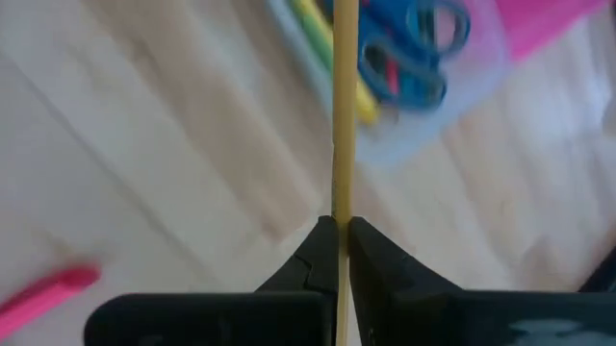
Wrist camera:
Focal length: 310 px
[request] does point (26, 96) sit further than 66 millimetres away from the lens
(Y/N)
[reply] Y
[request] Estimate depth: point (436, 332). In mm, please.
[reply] 42
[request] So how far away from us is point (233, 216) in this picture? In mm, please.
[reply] 200
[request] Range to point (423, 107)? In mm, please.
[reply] 210
